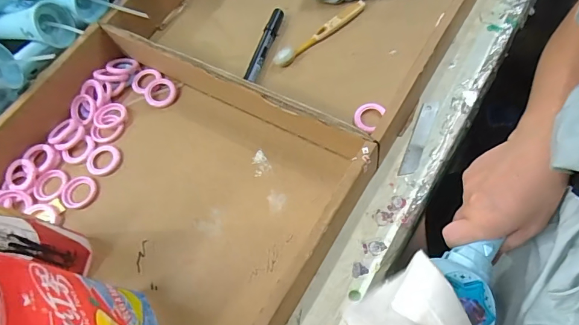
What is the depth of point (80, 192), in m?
0.42
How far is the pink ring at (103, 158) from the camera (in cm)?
43.3
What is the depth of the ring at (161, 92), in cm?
46.0
